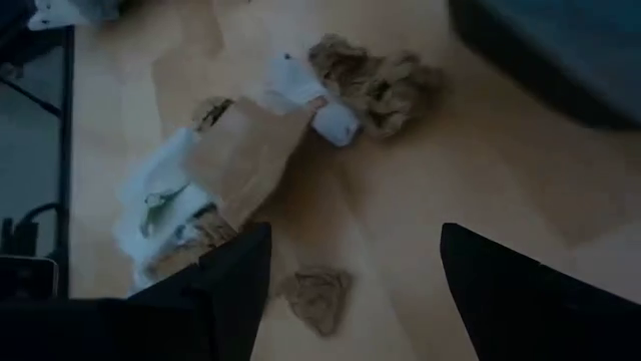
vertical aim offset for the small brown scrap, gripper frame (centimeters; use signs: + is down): +6.4
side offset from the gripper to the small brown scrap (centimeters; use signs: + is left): +1.5
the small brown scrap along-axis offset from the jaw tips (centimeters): 4.9
